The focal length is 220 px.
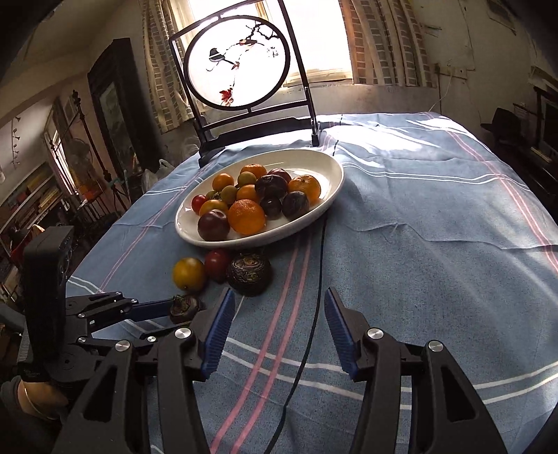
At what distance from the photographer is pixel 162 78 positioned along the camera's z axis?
923mm

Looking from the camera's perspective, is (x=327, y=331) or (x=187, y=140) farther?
(x=187, y=140)

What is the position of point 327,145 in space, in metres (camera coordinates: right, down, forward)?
(0.110, -0.214, 0.456)

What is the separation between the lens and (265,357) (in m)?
0.148

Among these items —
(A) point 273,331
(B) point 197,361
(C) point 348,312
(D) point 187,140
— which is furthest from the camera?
(D) point 187,140

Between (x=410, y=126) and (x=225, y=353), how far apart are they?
2.218 feet

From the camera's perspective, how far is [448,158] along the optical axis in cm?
29.7

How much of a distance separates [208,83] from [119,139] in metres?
1.485

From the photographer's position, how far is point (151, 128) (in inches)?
52.55

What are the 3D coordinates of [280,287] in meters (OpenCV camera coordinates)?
(0.000, 0.046, 0.198)

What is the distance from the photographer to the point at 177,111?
1055 mm

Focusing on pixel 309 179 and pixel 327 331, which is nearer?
pixel 327 331

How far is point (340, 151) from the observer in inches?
15.39

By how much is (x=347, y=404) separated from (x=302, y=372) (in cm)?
4.3

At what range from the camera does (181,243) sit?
297 millimetres

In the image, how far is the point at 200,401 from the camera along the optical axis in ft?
0.383

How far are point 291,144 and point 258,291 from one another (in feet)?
1.466

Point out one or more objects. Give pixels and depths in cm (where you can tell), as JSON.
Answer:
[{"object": "round painted screen", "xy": [237, 63], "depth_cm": 43.1}, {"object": "thin black cable", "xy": [320, 279]}, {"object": "loose fruits", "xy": [248, 269], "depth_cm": 19.2}]
